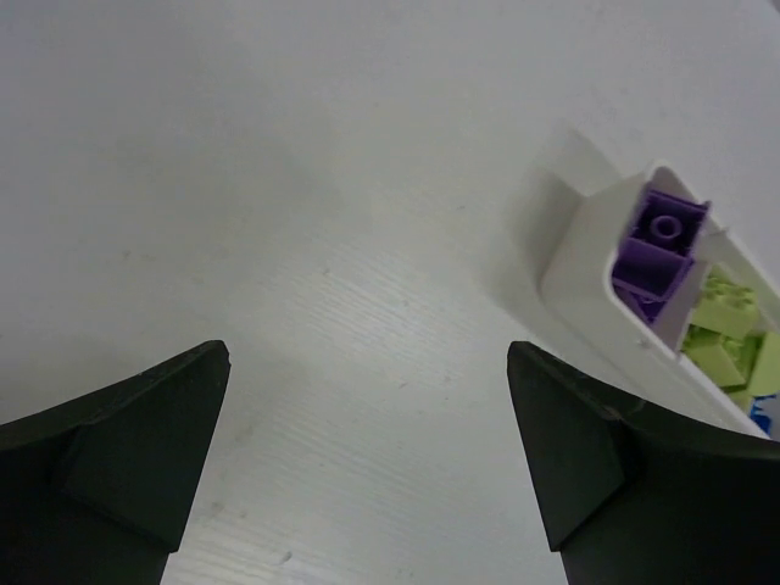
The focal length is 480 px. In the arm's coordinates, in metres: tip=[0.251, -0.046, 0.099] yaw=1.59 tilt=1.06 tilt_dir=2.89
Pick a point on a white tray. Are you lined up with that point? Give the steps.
White tray: pixel (585, 262)
Where the gripper would land if it went straight down: (297, 351)
Offset right in the image ≈ 0.155 m
Offset up in the image ≈ 0.049 m
Image right, in the arm's axes = (cos(yaw), sin(yaw)) = (cos(1.59), sin(1.59)) = (-0.019, 1.000)
Image up, in the arm's axes = (-sin(yaw), cos(yaw)) = (-1.000, -0.019)
Move = offset right × image right + offset up × image up = 0.155 × (-0.019, 1.000) + 0.049 × (-1.000, -0.019) = (-0.052, 0.154) m
Goal = tip + move = (0.251, -0.046) + (-0.052, 0.154) = (0.199, 0.108) m
Distance to move = √((-0.052)² + 0.154²) = 0.163 m
Lined up (within 0.02 m)? 0.163 ≥ 0.02, so no
